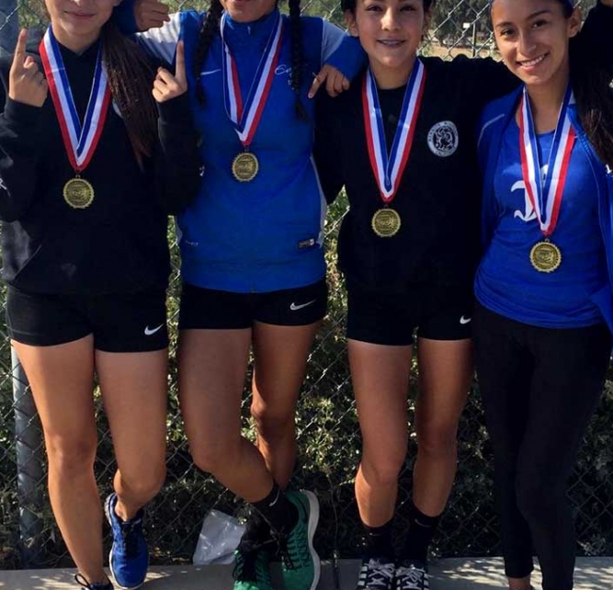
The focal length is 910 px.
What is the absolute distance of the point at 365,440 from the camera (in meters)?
3.04

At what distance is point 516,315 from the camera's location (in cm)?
264

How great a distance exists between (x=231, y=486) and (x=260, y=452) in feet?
0.62

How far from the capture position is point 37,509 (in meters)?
3.46

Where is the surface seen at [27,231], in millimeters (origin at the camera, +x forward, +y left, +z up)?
(2653, 800, 183)

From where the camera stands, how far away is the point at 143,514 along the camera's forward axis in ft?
11.3

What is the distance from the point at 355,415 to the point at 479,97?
4.59ft

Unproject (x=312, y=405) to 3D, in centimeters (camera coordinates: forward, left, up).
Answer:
(367, -3, -44)

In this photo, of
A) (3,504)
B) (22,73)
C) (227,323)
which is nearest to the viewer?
(22,73)

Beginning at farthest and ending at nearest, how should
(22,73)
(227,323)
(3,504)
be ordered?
(3,504), (227,323), (22,73)

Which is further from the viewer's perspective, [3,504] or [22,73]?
[3,504]

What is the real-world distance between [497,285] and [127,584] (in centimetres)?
169

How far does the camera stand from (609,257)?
2.50 m

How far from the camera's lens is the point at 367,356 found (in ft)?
9.54

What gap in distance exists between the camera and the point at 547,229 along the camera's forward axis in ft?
8.45

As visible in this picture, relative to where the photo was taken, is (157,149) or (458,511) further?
(458,511)

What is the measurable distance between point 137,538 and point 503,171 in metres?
1.80

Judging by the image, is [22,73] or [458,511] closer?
[22,73]

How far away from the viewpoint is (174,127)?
2.56 metres

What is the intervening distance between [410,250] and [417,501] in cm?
95

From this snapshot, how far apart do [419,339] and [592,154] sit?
801mm

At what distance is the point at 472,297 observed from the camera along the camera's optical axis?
2.85 metres

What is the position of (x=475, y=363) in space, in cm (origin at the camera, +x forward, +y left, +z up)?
(286, -53, -22)
